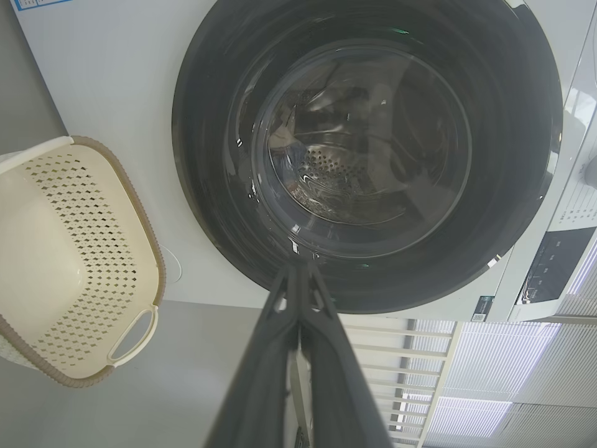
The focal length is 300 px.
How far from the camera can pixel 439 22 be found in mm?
315

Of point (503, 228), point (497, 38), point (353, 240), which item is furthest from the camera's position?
point (353, 240)

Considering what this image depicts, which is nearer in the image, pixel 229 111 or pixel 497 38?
pixel 497 38

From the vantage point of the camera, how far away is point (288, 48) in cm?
37.1

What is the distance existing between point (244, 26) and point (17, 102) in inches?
14.05

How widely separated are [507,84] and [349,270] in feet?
1.060

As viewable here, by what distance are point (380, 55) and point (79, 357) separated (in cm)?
58.1

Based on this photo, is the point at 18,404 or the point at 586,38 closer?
the point at 586,38

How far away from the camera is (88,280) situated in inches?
20.29

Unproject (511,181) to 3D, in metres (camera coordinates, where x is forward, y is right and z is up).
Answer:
(0.363, 0.260, 0.052)

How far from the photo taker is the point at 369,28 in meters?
0.347

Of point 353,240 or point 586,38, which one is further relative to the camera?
point 353,240

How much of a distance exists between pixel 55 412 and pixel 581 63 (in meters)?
0.890

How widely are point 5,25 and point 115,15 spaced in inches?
6.47

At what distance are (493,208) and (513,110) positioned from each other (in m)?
0.121

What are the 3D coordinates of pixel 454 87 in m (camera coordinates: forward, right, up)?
(0.354, 0.182, 0.159)

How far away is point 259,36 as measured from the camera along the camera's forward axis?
1.154 feet

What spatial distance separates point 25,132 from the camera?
0.443m

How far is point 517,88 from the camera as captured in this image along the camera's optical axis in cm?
32.0

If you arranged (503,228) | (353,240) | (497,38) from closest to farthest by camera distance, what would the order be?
(497,38), (503,228), (353,240)

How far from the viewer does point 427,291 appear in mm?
465

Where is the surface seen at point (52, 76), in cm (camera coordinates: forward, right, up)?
(42.0, -33.7, 20.2)

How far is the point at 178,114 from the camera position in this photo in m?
0.388
